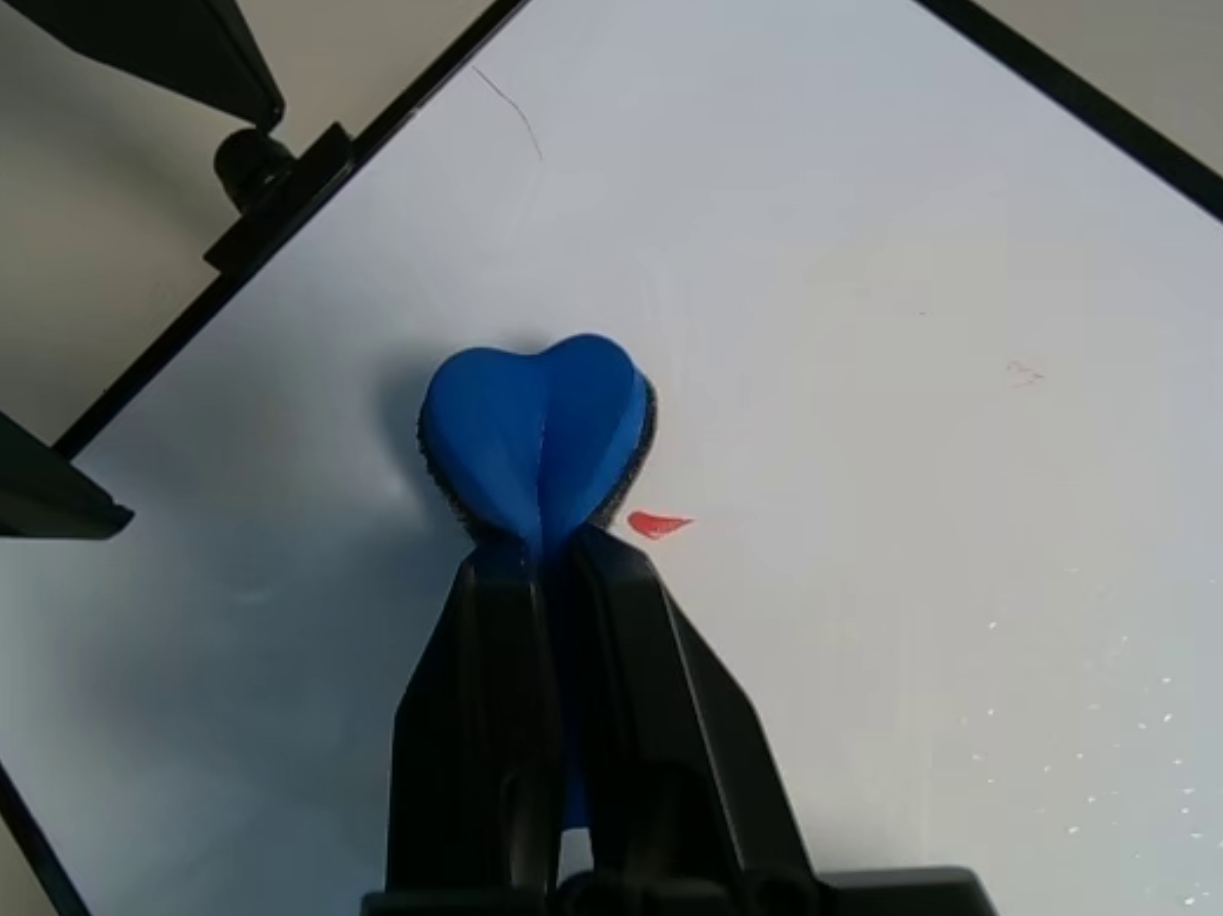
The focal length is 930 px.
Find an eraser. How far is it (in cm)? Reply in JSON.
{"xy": [541, 423], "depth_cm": 14.1}
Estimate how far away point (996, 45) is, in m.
0.18
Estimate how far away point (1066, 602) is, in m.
0.16
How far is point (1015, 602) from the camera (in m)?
0.17
